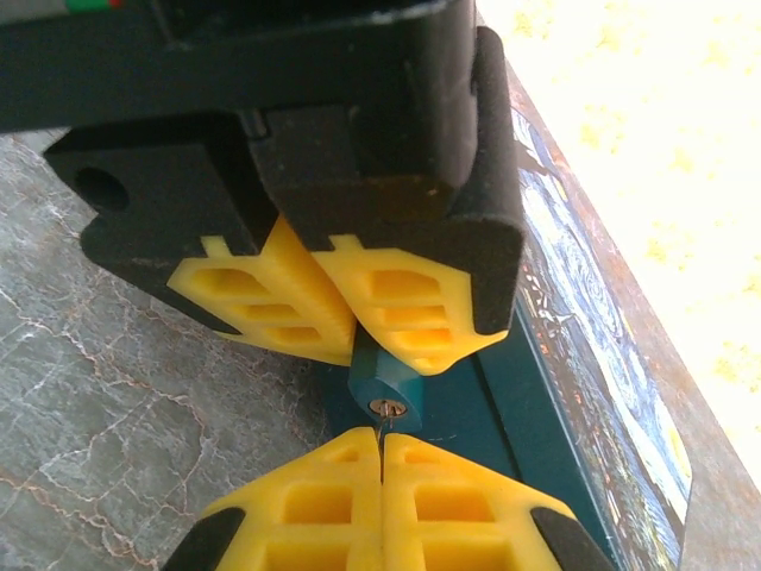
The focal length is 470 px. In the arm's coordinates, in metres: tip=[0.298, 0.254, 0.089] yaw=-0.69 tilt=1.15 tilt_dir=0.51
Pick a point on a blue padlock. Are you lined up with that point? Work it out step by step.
Blue padlock: pixel (378, 388)
Where the gripper would land if it went straight down: (232, 496)
Error right in the image ≈ -0.005 m (as if seen from straight overhead; perspective puts the point's pixel right of the landing spot)
Error up in the image ≈ 0.011 m
Image right, in the arm's axes = (cos(yaw), sin(yaw)) = (cos(-0.69), sin(-0.69)) = (0.771, -0.637)
Image up, in the arm's axes = (-sin(yaw), cos(yaw)) = (0.637, 0.771)
Move = error right × image right + error up × image up = -0.005 × (0.771, -0.637) + 0.011 × (0.637, 0.771) = (0.003, 0.012) m
Goal = tip + move = (0.298, 0.254) + (0.003, 0.012) = (0.301, 0.266) m
Length of the move = √(0.003² + 0.012²) = 0.012 m
Lined up (within 0.02 m)? 0.012 < 0.02, so yes
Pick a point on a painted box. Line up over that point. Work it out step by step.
Painted box: pixel (583, 344)
Where the gripper would land if it went straight down: (232, 496)
Error right in the image ≈ 0.071 m
Error up in the image ≈ 0.040 m
Image right, in the arm's axes = (cos(yaw), sin(yaw)) = (cos(-0.69), sin(-0.69)) = (0.771, -0.637)
Image up, in the arm's axes = (-sin(yaw), cos(yaw)) = (0.637, 0.771)
Move = error right × image right + error up × image up = 0.071 × (0.771, -0.637) + 0.040 × (0.637, 0.771) = (0.080, -0.014) m
Goal = tip + move = (0.298, 0.254) + (0.080, -0.014) = (0.378, 0.240) m
Length of the move = √(0.080² + (-0.014)²) = 0.081 m
Lined up before the move (within 0.02 m)? 0.081 ≥ 0.02, so no
